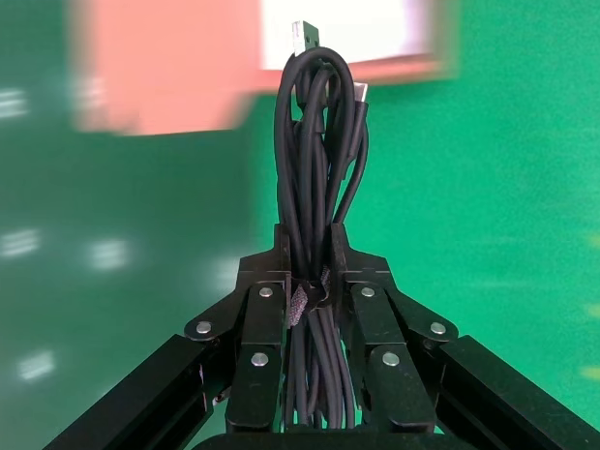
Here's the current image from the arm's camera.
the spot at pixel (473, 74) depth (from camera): 0.335 m
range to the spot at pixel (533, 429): 0.080 m
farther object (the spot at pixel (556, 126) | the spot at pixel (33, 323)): The spot at pixel (33, 323)
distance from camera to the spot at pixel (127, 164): 0.453 m
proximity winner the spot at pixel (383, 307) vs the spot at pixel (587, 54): The spot at pixel (383, 307)
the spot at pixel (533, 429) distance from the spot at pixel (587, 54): 0.325 m
